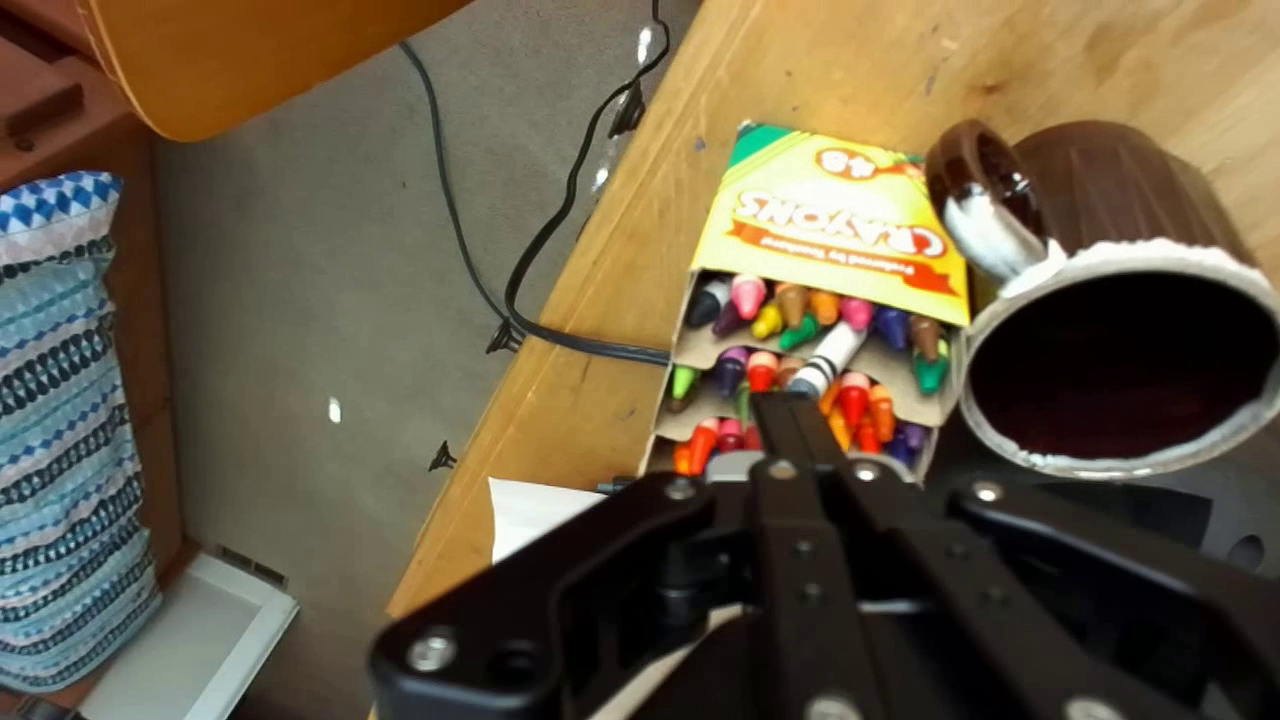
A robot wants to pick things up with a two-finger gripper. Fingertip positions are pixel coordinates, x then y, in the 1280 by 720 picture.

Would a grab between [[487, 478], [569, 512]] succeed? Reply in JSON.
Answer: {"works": true}

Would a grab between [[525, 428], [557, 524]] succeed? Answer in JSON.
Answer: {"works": true}

